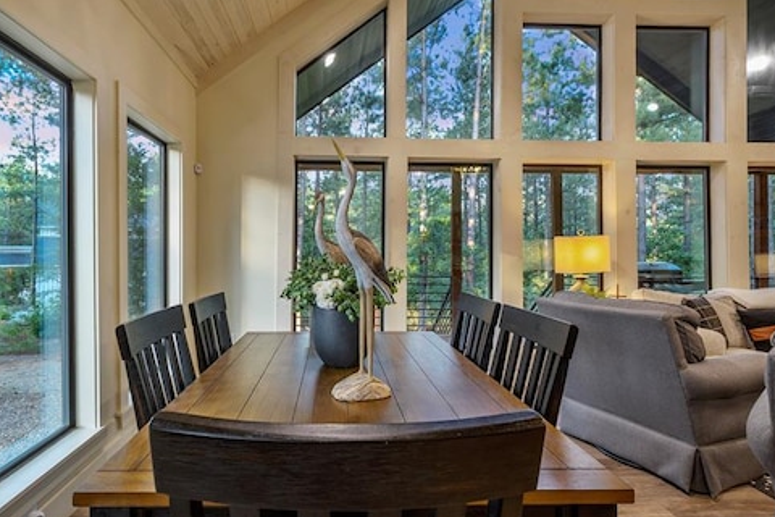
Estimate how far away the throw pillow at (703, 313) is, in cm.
352.5
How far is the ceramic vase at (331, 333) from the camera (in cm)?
174.9
